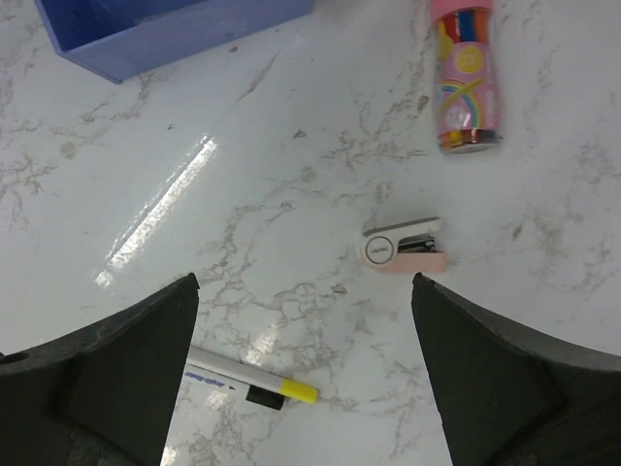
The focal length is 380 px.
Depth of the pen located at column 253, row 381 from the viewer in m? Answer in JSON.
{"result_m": 0.305}
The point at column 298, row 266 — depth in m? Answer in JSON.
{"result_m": 0.308}
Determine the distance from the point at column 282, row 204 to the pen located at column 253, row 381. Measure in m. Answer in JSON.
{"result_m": 0.144}
